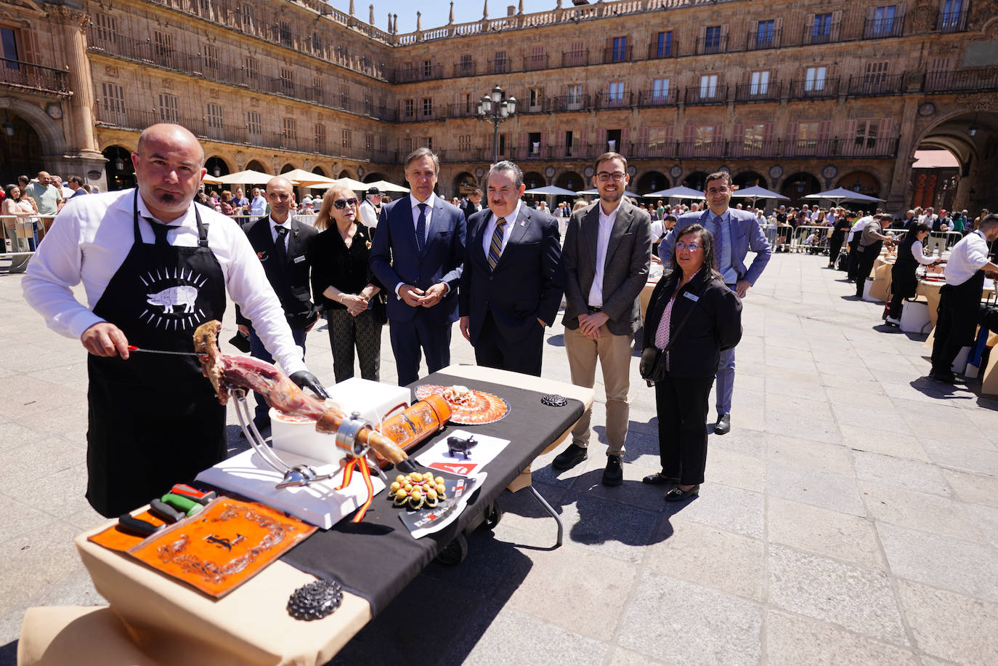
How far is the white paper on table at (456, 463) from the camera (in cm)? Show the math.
Edges: (415, 459), (509, 441)
Real size ≈ 37.3 cm
Apparent size = √((509 − 415)² + (459 − 441)²) = 96 px
Focal length ≈ 540 px
Distance from the camera = focal length × real size ÷ apparent size = 540 × 37.3 ÷ 96 = 209.8 cm
